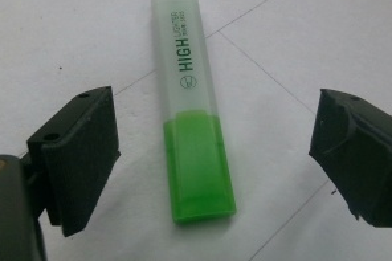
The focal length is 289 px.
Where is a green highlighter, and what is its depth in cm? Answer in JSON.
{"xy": [192, 107], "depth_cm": 12.2}
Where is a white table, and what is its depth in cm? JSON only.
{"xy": [379, 35], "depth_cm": 15.9}
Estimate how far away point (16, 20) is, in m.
0.157
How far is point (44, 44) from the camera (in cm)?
15.0
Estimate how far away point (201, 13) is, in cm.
16.2
